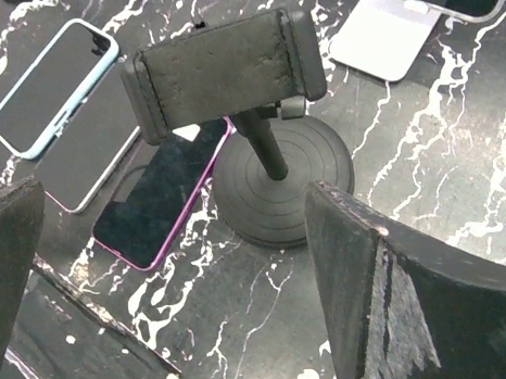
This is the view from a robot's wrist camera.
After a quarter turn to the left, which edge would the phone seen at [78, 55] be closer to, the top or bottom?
bottom
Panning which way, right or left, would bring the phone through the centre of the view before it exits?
left
